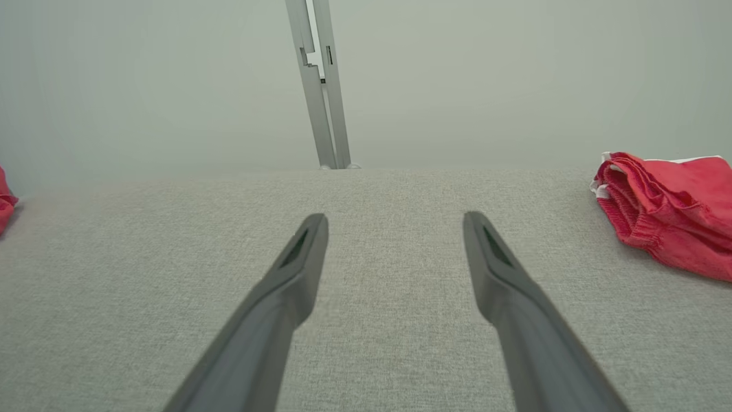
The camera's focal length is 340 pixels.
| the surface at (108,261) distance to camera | 339 millimeters. |
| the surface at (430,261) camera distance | 286 millimeters. |
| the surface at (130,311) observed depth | 277 millimeters. |
